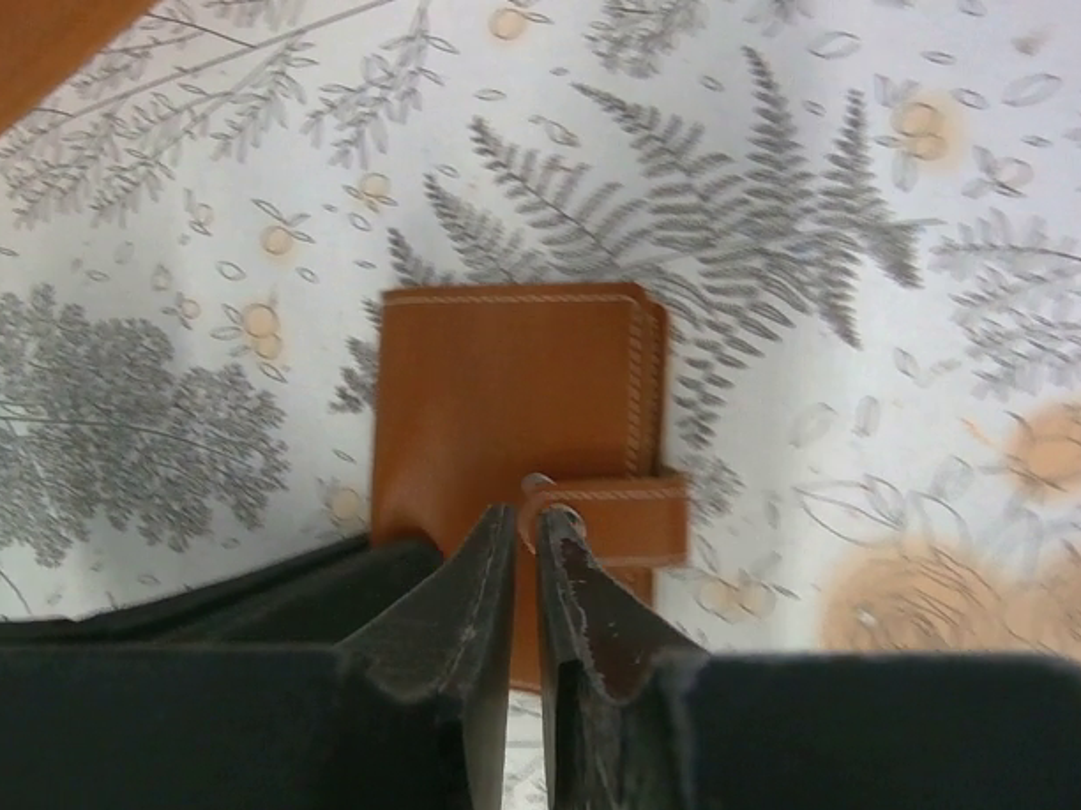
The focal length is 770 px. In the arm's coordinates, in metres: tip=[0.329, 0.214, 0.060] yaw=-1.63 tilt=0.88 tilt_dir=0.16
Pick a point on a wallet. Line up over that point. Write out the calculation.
Wallet: pixel (523, 366)
Spot straight below the gripper: (580, 495)
Error right in the image: about -0.011 m
Error up in the image: about 0.033 m
Image right, in the arm's axes = (cos(yaw), sin(yaw)) = (cos(-1.63), sin(-1.63)) = (-0.059, -0.998)
Image up, in the arm's axes = (-sin(yaw), cos(yaw)) = (0.998, -0.059)
Move = error right * image right + error up * image up = -0.011 * (-0.059, -0.998) + 0.033 * (0.998, -0.059) = (0.034, 0.009) m
Target = tip + move = (0.329, 0.214) + (0.034, 0.009) = (0.363, 0.223) m
Length of the move = sqrt(0.034^2 + 0.009^2) = 0.035 m
Lined up to begin with (within 0.02 m)? 0.035 >= 0.02, so no
